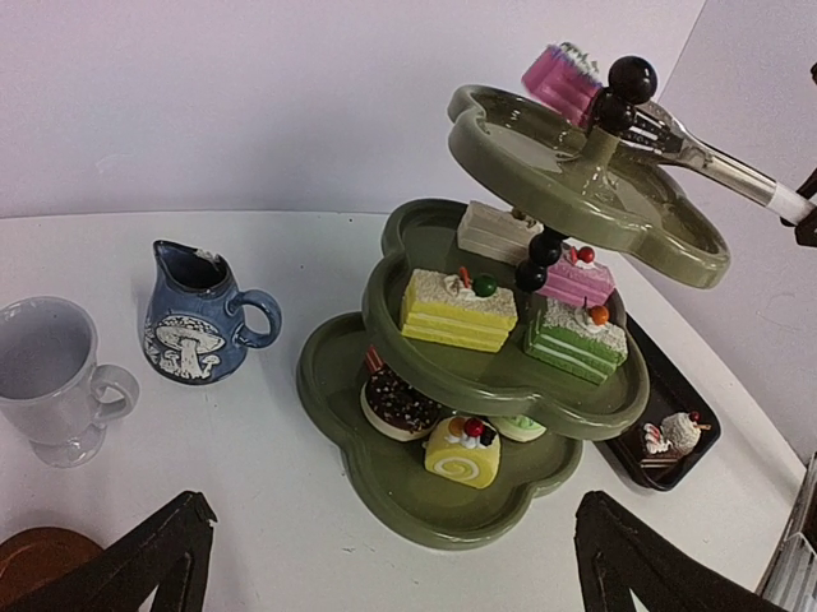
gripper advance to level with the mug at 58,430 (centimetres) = 9
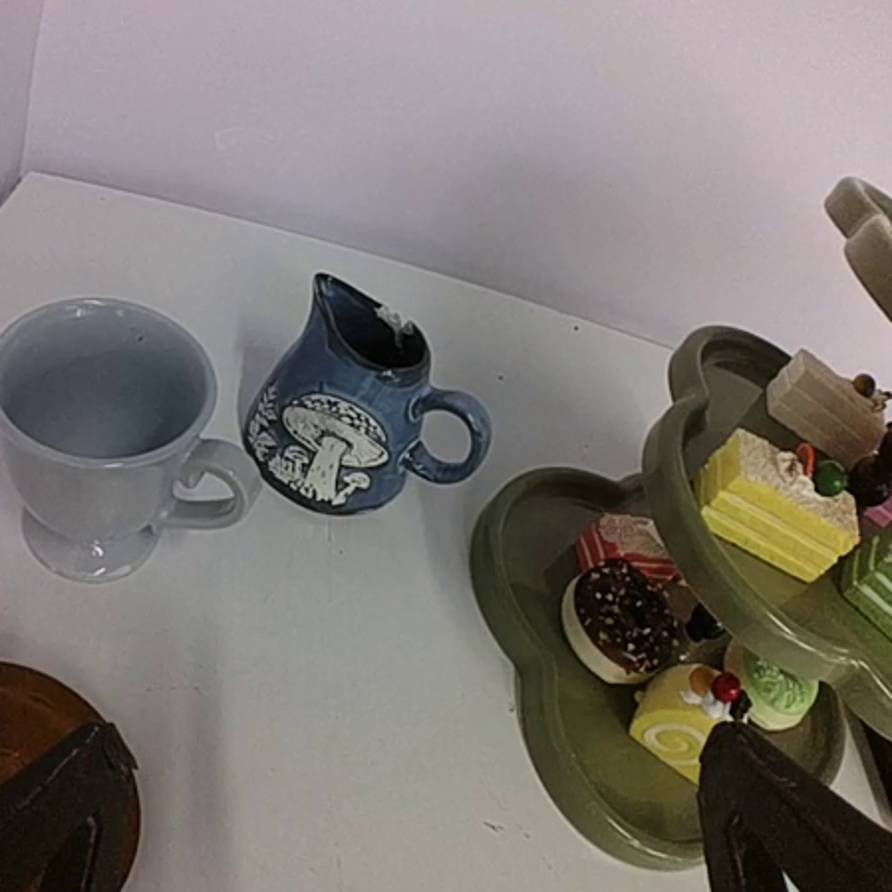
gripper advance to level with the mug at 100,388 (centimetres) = 18
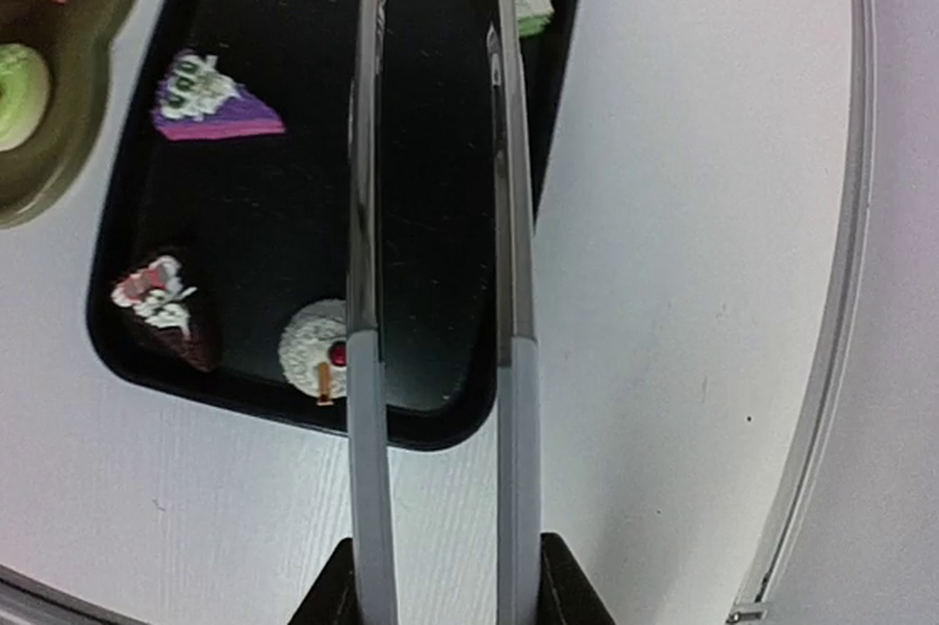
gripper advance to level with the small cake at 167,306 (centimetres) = 18
